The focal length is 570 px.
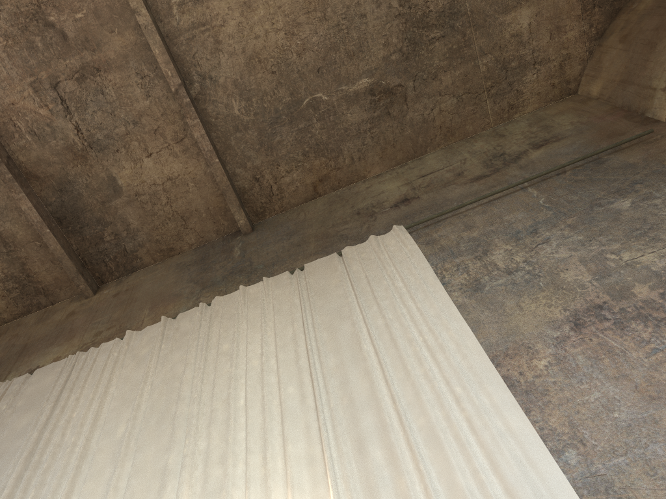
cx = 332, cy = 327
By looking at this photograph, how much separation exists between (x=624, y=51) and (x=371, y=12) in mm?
4073

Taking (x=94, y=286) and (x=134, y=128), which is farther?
(x=94, y=286)

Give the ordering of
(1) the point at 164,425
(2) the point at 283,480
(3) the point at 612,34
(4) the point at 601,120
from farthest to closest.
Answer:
(3) the point at 612,34
(4) the point at 601,120
(1) the point at 164,425
(2) the point at 283,480

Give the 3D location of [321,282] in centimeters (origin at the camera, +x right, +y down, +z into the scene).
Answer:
(-15, -57, 744)

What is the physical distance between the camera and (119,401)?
6.76m

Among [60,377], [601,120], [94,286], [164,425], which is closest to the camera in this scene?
[164,425]

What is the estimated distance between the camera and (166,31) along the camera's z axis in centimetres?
892

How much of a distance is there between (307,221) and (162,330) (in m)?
3.27

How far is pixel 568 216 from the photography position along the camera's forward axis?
689 centimetres

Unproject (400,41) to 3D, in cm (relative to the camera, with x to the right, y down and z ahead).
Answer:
(112, -470, 939)

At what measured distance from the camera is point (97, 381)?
7345 mm

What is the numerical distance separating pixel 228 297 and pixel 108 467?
300cm

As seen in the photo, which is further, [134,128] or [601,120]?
[134,128]

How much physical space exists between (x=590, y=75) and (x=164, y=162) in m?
7.50

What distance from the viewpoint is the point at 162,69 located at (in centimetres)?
884

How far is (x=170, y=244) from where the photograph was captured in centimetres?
1068

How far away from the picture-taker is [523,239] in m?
6.83

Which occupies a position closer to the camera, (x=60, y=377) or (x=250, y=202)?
(x=60, y=377)

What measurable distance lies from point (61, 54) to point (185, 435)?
6780mm

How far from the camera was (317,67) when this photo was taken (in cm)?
945

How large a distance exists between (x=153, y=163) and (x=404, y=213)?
4.51m

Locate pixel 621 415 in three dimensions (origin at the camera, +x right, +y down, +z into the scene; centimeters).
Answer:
(217, 67, 430)

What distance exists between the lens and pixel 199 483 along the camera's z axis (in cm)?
516
